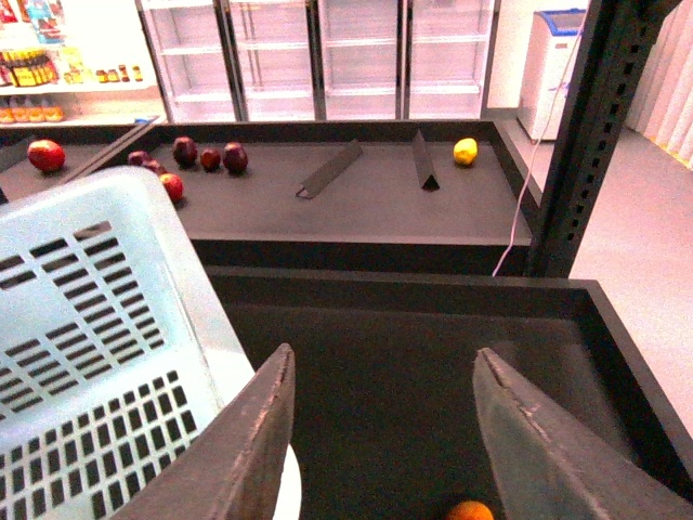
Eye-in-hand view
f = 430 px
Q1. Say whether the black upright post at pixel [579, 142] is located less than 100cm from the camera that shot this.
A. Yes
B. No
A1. A

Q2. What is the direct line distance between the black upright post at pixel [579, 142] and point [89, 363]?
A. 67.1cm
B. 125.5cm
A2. A

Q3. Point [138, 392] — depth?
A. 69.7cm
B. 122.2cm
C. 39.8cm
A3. C

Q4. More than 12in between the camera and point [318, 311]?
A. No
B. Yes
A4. B

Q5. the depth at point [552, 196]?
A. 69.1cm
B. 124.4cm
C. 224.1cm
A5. A

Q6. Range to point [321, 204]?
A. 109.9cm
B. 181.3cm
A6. A

